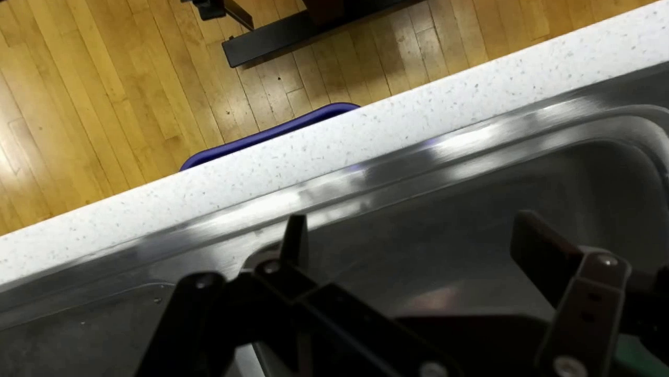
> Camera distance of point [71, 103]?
1.291 m
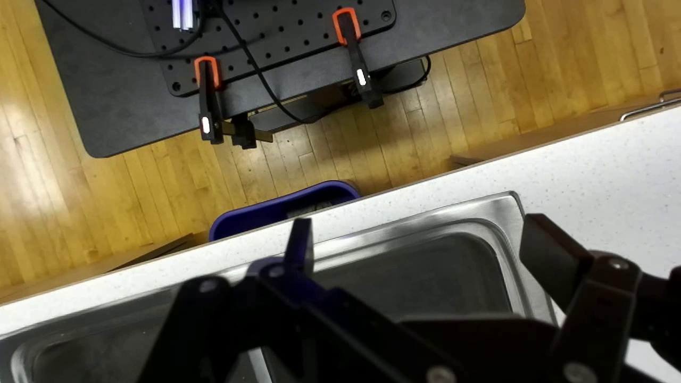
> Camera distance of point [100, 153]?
0.532 m
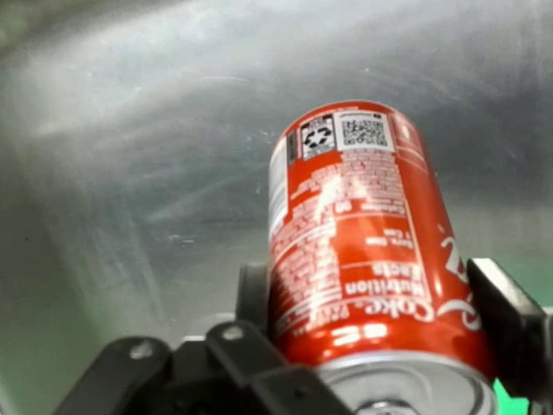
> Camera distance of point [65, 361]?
0.354 m
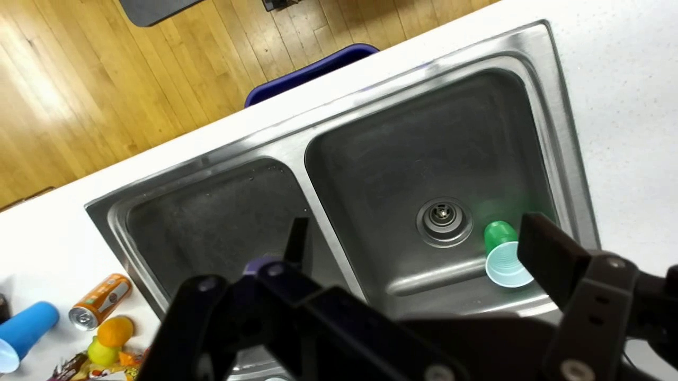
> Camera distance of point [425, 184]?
0.753 m
